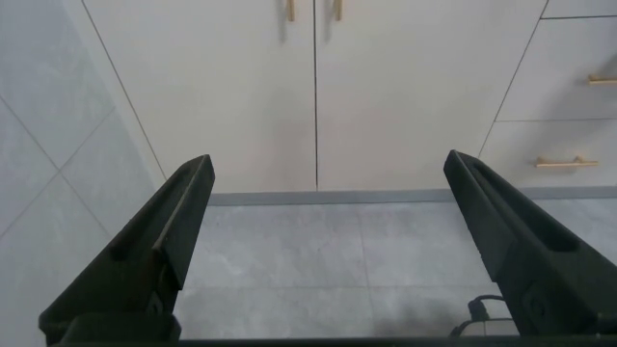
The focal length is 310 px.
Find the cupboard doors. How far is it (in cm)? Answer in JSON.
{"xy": [231, 96], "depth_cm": 67.8}
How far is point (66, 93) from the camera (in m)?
0.551
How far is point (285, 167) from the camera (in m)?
0.831
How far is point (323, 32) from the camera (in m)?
0.580
